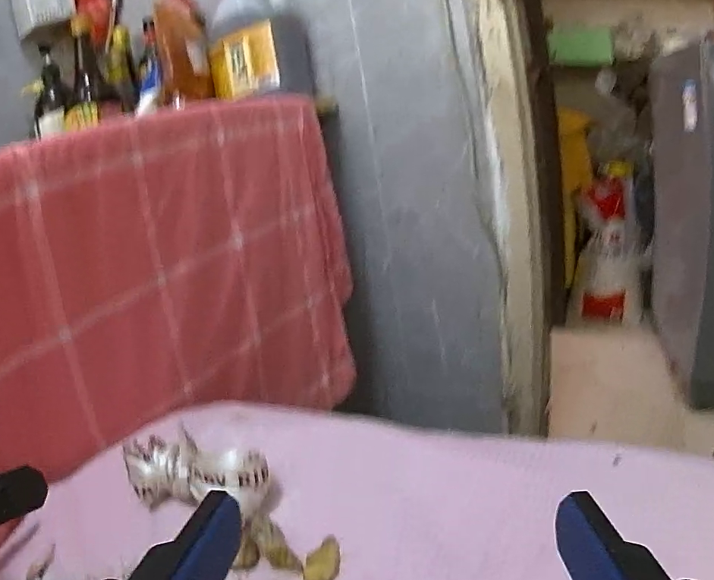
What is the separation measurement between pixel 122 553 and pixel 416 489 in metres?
0.170

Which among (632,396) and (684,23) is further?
(684,23)

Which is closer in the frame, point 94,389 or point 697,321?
point 94,389

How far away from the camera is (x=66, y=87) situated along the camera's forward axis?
0.628 metres

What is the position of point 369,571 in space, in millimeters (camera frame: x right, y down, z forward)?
(4, 123, 179)

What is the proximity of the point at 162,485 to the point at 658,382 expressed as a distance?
1217 millimetres

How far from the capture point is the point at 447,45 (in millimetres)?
544

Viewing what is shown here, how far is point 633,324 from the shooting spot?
134.1 centimetres

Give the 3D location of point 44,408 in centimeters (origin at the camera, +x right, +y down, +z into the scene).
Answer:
(-24.1, 7.7, 28.9)

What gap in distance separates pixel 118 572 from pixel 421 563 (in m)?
0.161

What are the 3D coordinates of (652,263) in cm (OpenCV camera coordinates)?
(90.2, -11.5, 123.2)

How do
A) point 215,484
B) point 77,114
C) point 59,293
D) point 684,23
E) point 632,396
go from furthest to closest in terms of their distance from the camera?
point 684,23 → point 632,396 → point 77,114 → point 59,293 → point 215,484

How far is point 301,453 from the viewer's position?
273 mm

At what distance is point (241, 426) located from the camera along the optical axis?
31.2cm

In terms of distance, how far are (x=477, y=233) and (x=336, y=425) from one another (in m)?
0.408

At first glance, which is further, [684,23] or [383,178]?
[684,23]

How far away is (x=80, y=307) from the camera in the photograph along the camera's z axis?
0.314 metres

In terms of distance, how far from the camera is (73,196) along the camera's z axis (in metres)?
0.299

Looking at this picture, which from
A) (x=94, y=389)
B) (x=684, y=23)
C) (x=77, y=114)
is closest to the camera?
(x=94, y=389)

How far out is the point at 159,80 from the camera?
575mm

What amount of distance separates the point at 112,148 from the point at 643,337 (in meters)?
1.449

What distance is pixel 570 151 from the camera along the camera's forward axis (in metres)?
1.321

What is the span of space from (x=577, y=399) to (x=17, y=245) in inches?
45.92
